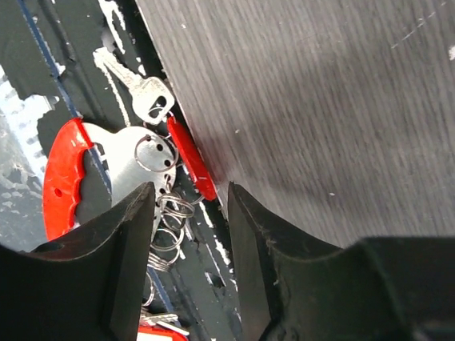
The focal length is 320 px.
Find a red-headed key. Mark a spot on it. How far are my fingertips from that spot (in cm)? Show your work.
Where the fingertips would meet: at (190, 190), depth ≈ 14.9 cm
Red-headed key: at (187, 149), depth ≈ 16.6 cm
Ahead = object depth - fingertip depth = 16.6 - 14.9 = 1.7 cm
Right of the fingertips ≈ -0.2 cm
Down from the fingertips ≈ -1.9 cm
Total distance = sqrt(ahead^2 + right^2 + down^2) = sqrt(1.7^2 + (-0.2)^2 + (-1.9)^2) = 2.6 cm
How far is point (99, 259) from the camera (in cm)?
6.4
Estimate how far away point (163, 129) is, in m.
0.17
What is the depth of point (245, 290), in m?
0.09
